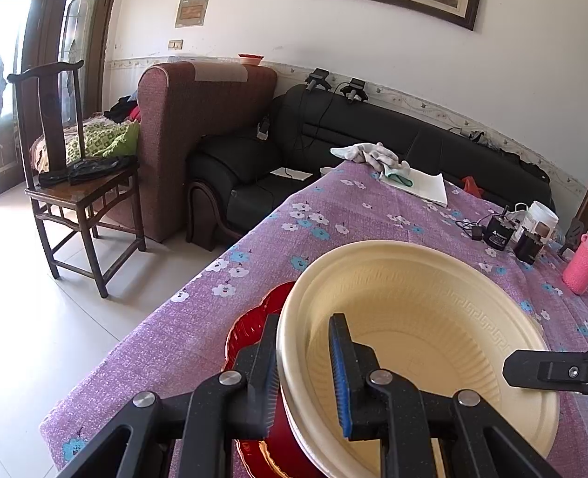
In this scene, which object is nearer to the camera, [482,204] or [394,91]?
[482,204]

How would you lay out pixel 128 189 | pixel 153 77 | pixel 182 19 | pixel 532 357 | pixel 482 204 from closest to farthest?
pixel 532 357
pixel 482 204
pixel 153 77
pixel 128 189
pixel 182 19

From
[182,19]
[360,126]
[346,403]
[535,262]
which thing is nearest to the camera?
[346,403]

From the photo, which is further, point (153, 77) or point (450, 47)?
point (450, 47)

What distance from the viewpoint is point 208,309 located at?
233 mm

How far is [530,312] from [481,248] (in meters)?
0.191

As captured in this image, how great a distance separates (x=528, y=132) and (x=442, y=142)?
2.285 ft

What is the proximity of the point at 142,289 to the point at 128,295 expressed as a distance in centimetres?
7.6

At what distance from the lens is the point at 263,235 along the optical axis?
348mm

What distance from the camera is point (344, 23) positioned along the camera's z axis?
1440 millimetres

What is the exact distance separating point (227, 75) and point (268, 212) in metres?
0.762

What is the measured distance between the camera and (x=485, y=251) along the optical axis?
455mm

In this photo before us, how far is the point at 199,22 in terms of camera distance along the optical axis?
172.6 cm

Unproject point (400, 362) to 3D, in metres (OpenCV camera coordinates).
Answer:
(0.060, 0.070, 0.143)

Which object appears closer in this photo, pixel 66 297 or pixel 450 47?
pixel 66 297

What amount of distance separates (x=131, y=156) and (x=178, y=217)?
45.0 cm

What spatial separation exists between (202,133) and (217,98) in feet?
0.649

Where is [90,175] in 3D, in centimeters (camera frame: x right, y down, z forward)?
(-85.6, -26.9, 95.9)

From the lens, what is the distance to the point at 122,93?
2.297 meters

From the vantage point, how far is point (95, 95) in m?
2.234

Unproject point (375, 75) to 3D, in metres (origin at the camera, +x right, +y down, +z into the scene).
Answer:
(0.502, -1.042, 1.549)

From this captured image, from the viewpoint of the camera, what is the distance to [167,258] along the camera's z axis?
4.551ft

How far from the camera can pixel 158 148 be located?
1129mm
